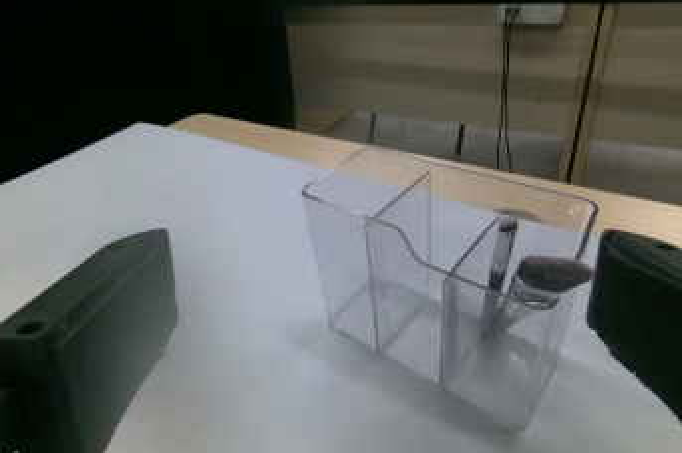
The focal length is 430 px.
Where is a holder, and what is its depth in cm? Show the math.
Pixel: (404, 211)
Endpoints: (405, 365), (459, 168)
Size in the image = √((459 − 405)² + (365 − 168)²) = 204 px
Actual size ≈ 11.1 cm
Depth = focal length × actual size ÷ size in the image = 430 × 11.1 ÷ 204 = 23.4 cm
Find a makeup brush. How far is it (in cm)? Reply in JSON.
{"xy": [547, 277], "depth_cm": 13.4}
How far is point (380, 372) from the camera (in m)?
0.25
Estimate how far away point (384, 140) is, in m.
2.04
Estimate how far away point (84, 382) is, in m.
0.06
